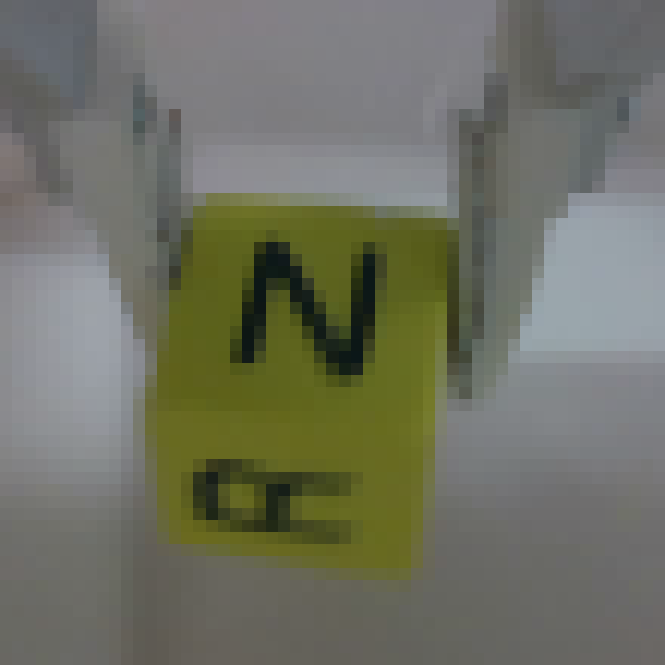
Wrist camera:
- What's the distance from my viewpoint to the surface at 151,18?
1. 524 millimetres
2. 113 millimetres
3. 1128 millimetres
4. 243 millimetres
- 4.
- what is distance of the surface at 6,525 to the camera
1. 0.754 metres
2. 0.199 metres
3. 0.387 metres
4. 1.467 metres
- 2.
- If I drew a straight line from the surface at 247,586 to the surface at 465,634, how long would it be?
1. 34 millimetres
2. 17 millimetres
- 1.
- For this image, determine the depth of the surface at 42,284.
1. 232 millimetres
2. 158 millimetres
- 1.
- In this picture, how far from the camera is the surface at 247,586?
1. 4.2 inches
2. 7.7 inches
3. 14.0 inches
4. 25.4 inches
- 2.
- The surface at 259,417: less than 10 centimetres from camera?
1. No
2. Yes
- 1.
